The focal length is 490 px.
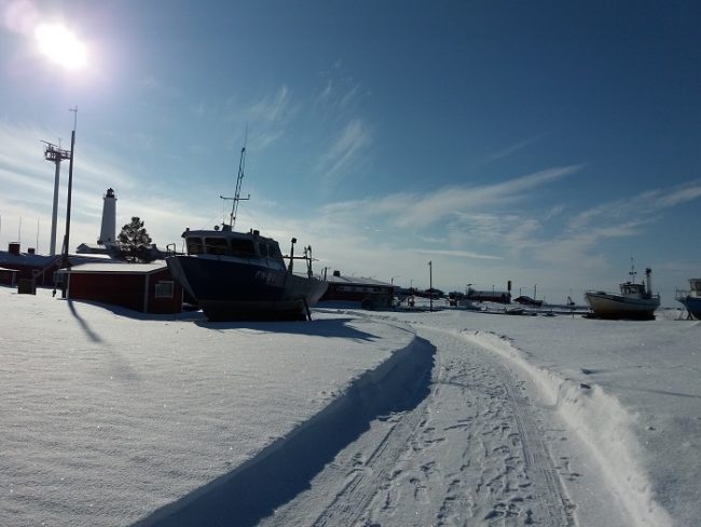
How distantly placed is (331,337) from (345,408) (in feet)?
30.4

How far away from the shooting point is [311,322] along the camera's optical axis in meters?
24.1

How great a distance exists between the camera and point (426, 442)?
6.12 m

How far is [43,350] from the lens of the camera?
8.96 m

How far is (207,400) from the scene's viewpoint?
6453mm

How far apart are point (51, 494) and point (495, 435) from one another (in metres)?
5.10

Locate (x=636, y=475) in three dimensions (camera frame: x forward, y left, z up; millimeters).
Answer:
(4707, -2763, -2045)

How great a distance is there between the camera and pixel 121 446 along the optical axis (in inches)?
174

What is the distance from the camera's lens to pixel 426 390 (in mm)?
9500

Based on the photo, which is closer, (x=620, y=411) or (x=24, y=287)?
(x=620, y=411)

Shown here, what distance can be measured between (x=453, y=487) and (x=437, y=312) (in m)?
39.2

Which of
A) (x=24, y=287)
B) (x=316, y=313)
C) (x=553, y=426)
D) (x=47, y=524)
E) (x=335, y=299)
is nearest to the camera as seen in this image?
(x=47, y=524)

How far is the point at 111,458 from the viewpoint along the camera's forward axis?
414cm

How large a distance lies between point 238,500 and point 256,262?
19.9 metres

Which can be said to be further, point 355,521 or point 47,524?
point 355,521

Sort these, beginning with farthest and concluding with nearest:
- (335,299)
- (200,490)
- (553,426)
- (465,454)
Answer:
(335,299)
(553,426)
(465,454)
(200,490)

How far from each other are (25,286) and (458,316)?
1118 inches

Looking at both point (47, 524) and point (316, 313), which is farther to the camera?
point (316, 313)

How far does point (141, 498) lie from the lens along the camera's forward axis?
3547mm

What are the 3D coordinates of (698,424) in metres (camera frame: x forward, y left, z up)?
(5.77, -4.11, -1.91)

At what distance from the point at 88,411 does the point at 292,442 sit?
7.34ft

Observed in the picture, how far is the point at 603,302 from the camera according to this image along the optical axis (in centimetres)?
4069

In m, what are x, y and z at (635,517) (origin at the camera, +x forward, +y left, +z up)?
(4.11, -2.40, -2.14)
